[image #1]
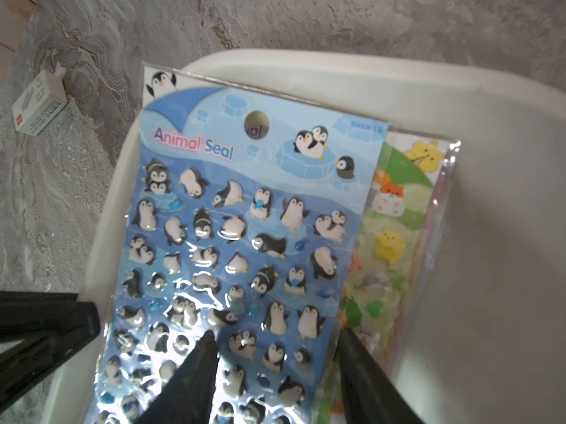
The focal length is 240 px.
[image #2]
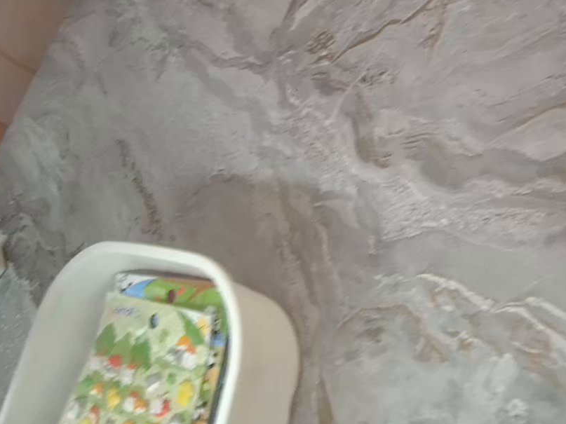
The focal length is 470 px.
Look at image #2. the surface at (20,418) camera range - 31 centimetres
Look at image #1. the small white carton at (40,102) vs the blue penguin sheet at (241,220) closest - the blue penguin sheet
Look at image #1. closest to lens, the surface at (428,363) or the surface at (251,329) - the surface at (251,329)
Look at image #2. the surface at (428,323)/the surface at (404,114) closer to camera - the surface at (428,323)
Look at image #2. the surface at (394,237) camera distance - 26 centimetres
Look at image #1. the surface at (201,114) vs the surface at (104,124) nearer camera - the surface at (201,114)
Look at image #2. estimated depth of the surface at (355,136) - 30 centimetres
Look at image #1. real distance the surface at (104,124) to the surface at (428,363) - 28 centimetres
